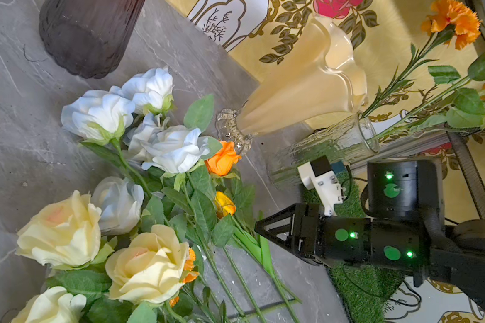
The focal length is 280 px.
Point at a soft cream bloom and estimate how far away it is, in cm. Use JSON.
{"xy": [143, 268], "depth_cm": 24.4}
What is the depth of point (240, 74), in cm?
65.6
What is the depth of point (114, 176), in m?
0.36
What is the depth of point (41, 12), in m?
0.34
